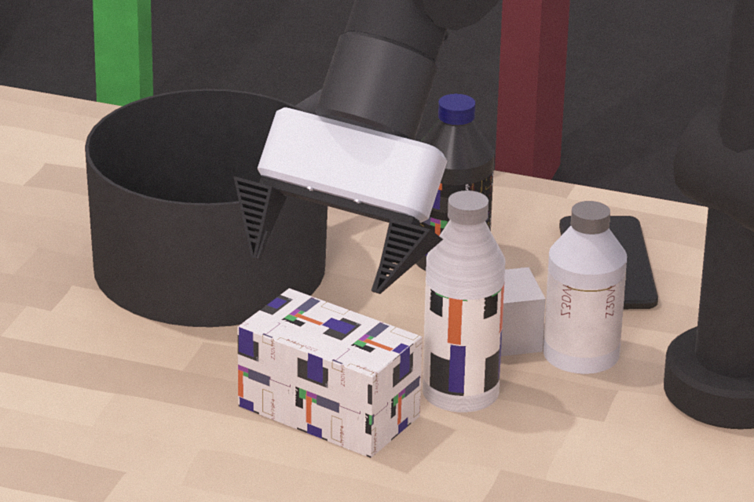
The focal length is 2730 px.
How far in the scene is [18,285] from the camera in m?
2.251

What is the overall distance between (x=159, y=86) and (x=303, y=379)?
2.056 m

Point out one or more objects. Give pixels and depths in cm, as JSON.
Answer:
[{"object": "box", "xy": [329, 372], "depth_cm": 203.1}]

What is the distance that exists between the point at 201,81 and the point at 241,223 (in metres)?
1.942

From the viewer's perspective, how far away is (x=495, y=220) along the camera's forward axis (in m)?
2.359

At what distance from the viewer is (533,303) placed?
2153 millimetres

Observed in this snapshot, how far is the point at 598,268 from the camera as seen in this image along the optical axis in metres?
2.106

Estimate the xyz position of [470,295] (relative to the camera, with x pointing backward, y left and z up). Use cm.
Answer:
(-204.8, -7.0, -3.3)

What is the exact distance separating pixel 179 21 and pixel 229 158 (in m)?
1.940

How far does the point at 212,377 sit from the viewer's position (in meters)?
2.137

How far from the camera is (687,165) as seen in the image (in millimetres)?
2024

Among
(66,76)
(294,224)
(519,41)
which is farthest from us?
(66,76)

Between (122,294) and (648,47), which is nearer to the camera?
(122,294)

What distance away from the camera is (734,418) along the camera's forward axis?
207.9 cm

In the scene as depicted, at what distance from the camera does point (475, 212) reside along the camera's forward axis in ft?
6.659

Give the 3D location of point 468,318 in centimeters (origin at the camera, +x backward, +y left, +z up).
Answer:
(-205.8, -6.9, -5.1)

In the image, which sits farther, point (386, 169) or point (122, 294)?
point (122, 294)

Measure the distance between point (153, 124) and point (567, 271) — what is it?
0.409 meters
